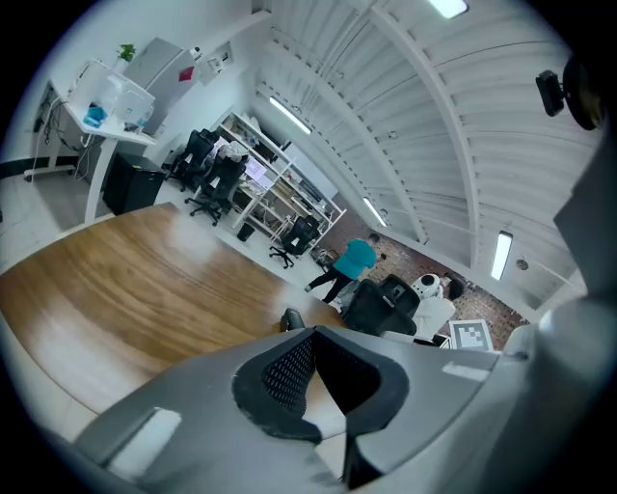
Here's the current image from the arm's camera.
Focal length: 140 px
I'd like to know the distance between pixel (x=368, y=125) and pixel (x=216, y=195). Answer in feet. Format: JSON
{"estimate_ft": 8.2}
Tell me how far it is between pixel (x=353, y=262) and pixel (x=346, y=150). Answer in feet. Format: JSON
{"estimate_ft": 8.2}
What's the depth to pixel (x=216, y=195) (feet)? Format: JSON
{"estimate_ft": 5.7}
